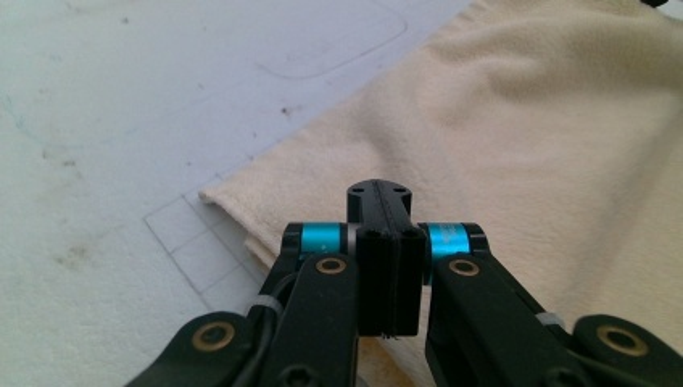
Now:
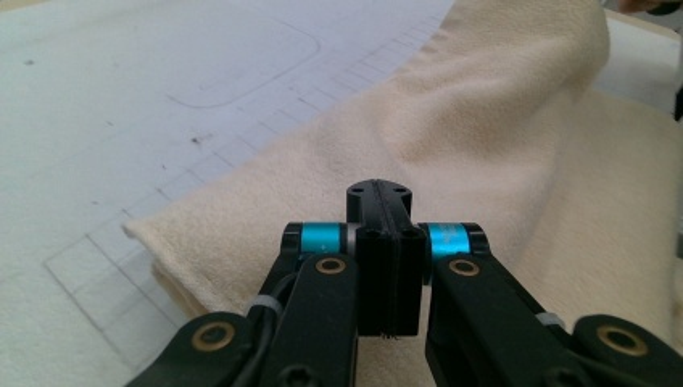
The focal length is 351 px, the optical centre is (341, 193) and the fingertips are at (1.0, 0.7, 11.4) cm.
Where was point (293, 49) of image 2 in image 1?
[380, 26]
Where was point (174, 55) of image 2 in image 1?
[262, 24]
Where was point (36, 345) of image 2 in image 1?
[139, 300]
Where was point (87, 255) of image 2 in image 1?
[184, 216]
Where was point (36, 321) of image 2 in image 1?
[138, 275]
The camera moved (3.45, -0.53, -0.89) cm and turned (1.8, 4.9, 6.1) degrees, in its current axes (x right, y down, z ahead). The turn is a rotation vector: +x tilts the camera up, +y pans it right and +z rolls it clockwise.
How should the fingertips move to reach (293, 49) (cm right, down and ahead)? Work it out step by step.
Match in image 1: (380, 26)
Lens distortion: small
Without the rotation = (380, 26) rotated by (-1.8, -4.9, -6.1) degrees = (333, 38)
Shift in x = 333 - 293 = 40 px
Pixels from centre = 333 - 341 = -8 px
Depth = (focal length × move right - pixels from centre × move ahead) / shift = (351 × 3.45 - (-8) × (-0.89)) / 40 = (1210.95 - 7.12) / 40 = 1203.83 / 40 = 30.1 cm
Right of the camera = (x - centre x) × depth / focal length = (293 - 341) × 30.1 / 351 = -4.1 cm
Down from the camera = (y - centre y) × depth / focal length = (49 - 193) × 30.1 / 351 = -12.3 cm
Offset = (right, down, depth) - fingertips = (-4.1, -12.3, 30.1) - (1.0, 0.7, 11.4) = (-5.1, -13.0, 18.7) cm
Between the fingers? no
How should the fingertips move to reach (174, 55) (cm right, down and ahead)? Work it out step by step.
Match in image 1: (262, 24)
Lens distortion: small
Without the rotation = (262, 24) rotated by (-1.8, -4.9, -6.1) degrees = (214, 44)
Shift in x = 214 - 174 = 40 px
Pixels from centre = 214 - 341 = -127 px
Depth = (focal length × move right - pixels from centre × move ahead) / shift = (351 × 3.45 - (-127) × (-0.89)) / 40 = (1210.95 - 113.03) / 40 = 1097.92 / 40 = 27.4 cm
Right of the camera = (x - centre x) × depth / focal length = (174 - 341) × 27.4 / 351 = -13.0 cm
Down from the camera = (y - centre y) × depth / focal length = (55 - 193) × 27.4 / 351 = -10.8 cm
Offset = (right, down, depth) - fingertips = (-13.0, -10.8, 27.4) - (1.0, 0.7, 11.4) = (-14.0, -11.5, 16.0) cm
Between the fingers? no
